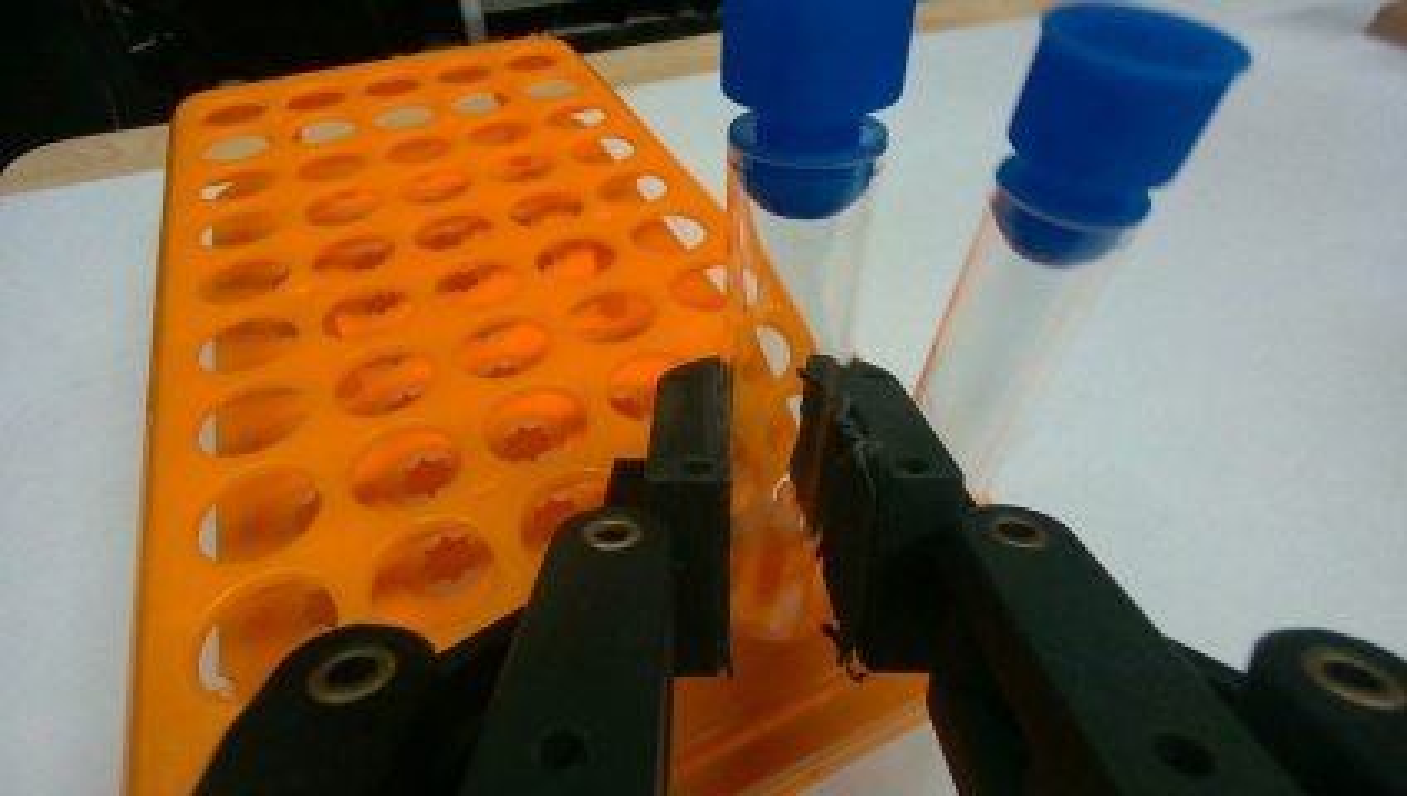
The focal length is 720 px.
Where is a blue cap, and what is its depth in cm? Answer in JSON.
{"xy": [1136, 67], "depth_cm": 5.6}
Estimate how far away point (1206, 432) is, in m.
0.190
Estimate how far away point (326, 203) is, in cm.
18.0
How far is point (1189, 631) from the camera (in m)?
0.151
